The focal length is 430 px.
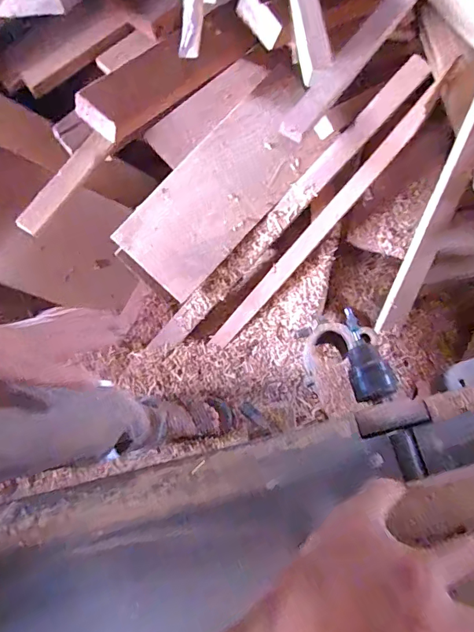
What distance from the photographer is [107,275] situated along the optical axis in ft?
3.779

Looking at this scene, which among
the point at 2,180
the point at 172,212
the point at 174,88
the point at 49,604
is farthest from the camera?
the point at 2,180

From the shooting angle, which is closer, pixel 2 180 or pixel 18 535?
pixel 18 535

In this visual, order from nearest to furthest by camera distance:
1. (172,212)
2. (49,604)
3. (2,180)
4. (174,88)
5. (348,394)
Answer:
1. (49,604)
2. (348,394)
3. (174,88)
4. (172,212)
5. (2,180)

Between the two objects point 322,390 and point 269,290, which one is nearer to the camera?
point 322,390

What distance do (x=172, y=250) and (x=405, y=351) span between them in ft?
2.000

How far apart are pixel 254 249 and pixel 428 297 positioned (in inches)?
19.26

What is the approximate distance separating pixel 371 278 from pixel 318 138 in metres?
0.393

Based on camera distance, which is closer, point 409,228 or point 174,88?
point 174,88

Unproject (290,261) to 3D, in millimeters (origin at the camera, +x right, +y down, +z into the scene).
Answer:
(126, -126, 1007)

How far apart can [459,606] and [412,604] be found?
0.036 m

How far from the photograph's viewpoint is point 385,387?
1.636 ft

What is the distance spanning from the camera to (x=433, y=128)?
3.537 feet

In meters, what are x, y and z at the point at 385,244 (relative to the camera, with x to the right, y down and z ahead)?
(0.355, -0.171, 1.026)

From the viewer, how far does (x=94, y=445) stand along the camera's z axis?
61.7 centimetres

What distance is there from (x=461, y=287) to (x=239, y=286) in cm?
60.6

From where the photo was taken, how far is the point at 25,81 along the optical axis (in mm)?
1001

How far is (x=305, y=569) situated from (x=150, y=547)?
0.685 feet

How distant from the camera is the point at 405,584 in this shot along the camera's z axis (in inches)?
11.33

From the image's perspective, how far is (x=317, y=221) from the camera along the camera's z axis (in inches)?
38.57

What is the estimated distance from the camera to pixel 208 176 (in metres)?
0.949

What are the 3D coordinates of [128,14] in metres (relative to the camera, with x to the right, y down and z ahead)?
(-0.232, -0.647, 0.937)

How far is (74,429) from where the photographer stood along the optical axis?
1.945ft
